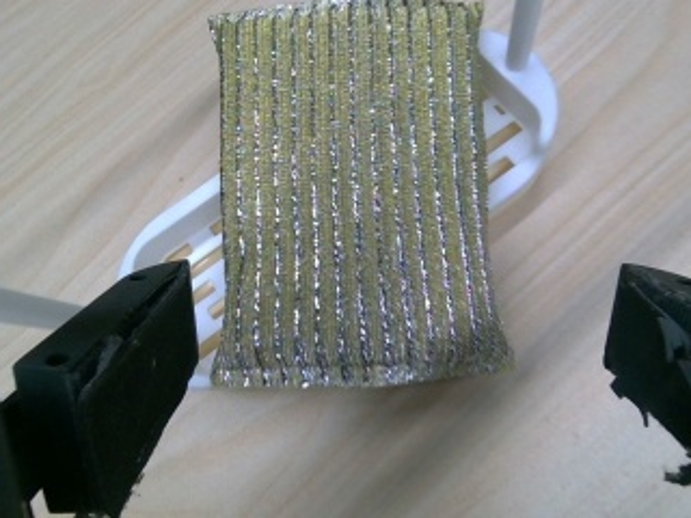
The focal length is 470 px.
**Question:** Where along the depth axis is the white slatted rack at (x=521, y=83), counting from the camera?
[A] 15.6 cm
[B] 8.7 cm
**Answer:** [A] 15.6 cm

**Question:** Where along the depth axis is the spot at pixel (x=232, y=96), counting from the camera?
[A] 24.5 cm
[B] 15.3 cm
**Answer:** [B] 15.3 cm

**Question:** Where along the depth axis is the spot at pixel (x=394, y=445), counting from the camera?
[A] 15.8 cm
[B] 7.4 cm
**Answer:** [A] 15.8 cm

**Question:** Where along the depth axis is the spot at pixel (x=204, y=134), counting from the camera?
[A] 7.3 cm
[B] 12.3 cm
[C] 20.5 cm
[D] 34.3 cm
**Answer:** [C] 20.5 cm

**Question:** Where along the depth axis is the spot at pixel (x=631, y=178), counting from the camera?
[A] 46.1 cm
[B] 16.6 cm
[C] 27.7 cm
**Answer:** [B] 16.6 cm

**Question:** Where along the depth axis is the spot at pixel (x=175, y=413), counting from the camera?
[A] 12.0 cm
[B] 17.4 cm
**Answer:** [B] 17.4 cm

